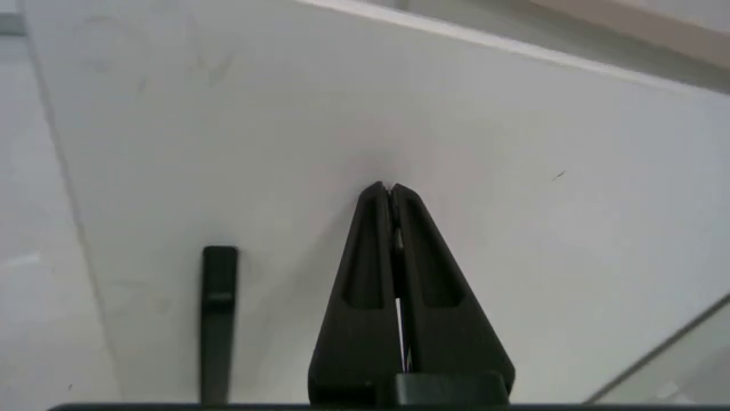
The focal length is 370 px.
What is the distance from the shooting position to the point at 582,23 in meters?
0.297

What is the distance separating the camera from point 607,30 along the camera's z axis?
28.6cm

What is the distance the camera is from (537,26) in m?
0.329

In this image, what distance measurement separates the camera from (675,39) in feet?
0.834

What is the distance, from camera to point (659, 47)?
264 millimetres

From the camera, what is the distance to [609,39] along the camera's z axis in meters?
0.288

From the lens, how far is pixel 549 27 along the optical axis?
32.1 cm

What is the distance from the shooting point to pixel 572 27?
0.307 m
